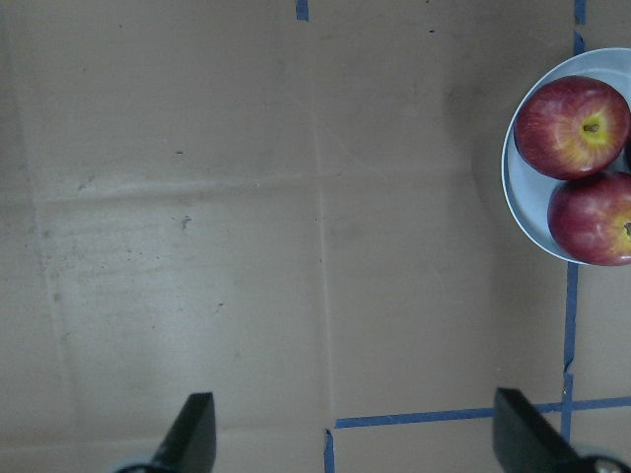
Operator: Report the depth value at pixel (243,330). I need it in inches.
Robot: 16.9 in
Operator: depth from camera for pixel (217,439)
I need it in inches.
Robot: 17.7 in
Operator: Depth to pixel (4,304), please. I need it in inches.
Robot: 16.5 in
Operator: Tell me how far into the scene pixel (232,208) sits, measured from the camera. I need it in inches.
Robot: 16.1 in
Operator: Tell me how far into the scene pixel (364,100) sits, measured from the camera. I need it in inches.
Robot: 15.5 in
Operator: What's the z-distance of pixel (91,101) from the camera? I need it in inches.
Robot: 15.3 in
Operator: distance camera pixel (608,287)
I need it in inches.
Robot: 17.0 in
